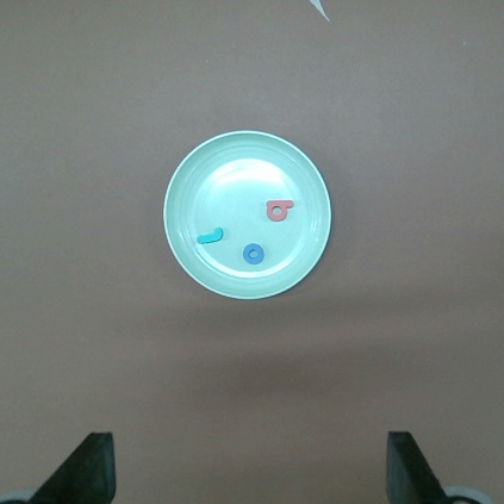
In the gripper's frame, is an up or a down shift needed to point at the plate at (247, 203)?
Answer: up
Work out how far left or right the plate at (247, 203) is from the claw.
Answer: 0.032 m to the left
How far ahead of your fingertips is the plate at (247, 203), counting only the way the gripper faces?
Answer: 0.409 m
